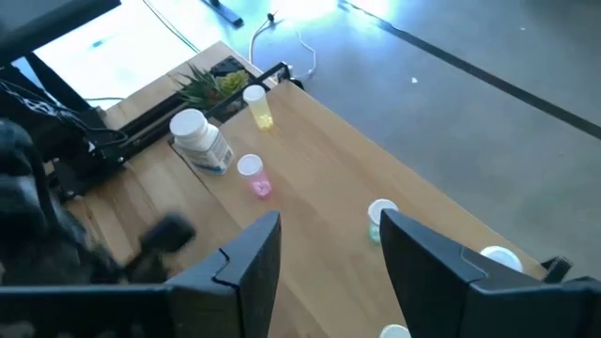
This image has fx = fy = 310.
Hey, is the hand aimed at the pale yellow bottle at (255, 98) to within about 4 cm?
Nope

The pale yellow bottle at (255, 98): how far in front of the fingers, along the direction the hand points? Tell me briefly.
That'd be 29.1 cm.

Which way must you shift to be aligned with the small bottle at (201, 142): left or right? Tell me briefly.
Left for the small bottle at (201, 142).

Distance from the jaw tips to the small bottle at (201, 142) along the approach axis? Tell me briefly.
23.9 cm along the approach axis.

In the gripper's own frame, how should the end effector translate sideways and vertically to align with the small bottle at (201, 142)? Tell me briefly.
Shift 12.9 cm to the left and 3.6 cm down.

